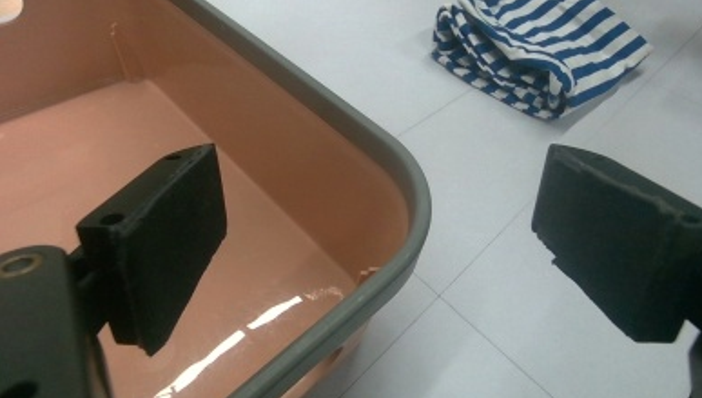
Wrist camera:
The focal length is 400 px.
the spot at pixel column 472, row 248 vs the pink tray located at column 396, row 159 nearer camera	The pink tray located at column 396, row 159
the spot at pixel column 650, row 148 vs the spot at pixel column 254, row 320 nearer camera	The spot at pixel column 254, row 320
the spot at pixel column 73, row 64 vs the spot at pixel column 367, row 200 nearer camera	The spot at pixel column 367, row 200
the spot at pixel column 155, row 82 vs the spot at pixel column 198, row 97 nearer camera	The spot at pixel column 198, row 97
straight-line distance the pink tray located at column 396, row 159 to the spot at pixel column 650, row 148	26.1 cm
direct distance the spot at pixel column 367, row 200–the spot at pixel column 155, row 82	20.1 cm
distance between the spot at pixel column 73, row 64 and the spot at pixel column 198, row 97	9.6 cm
